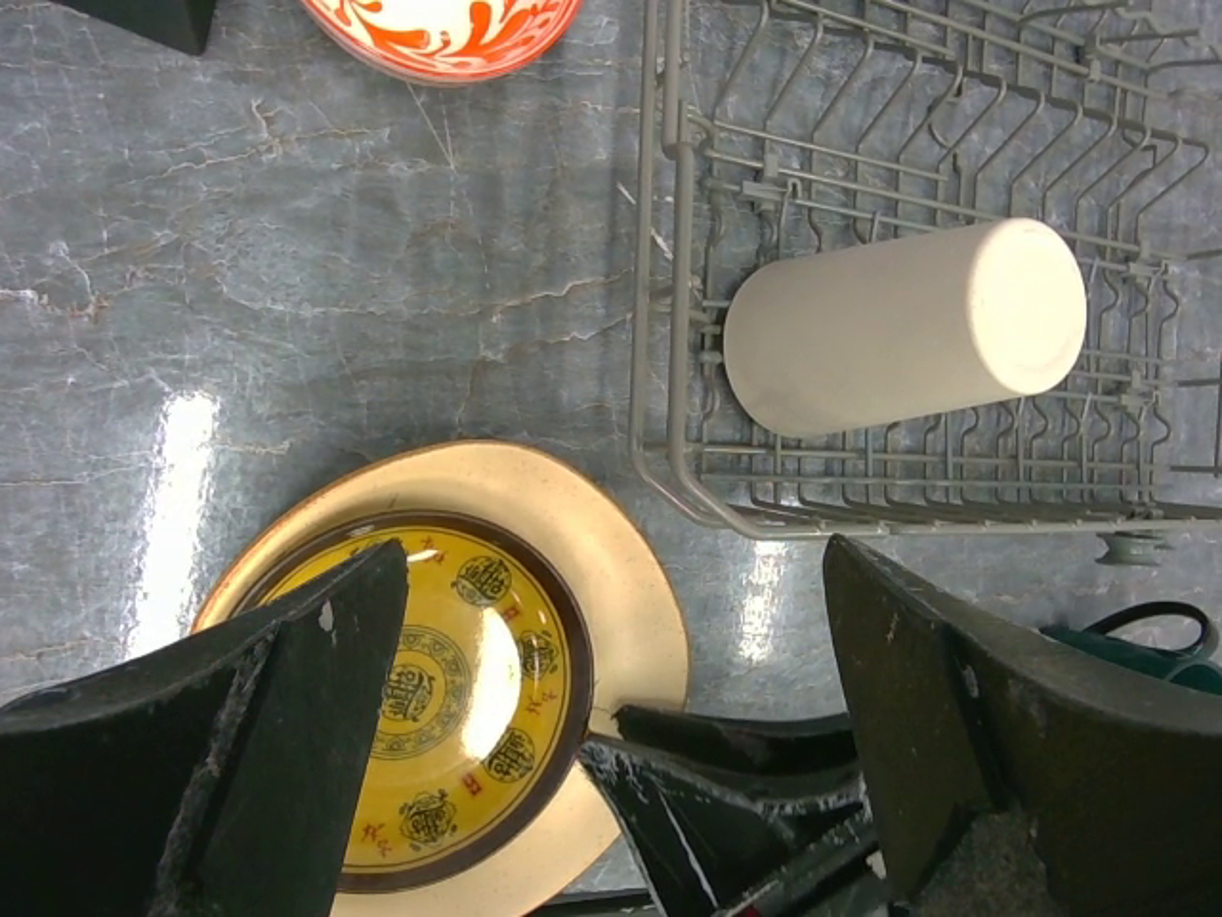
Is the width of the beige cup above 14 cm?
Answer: No
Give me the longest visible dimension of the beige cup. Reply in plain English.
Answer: It's about 14.5 cm long.
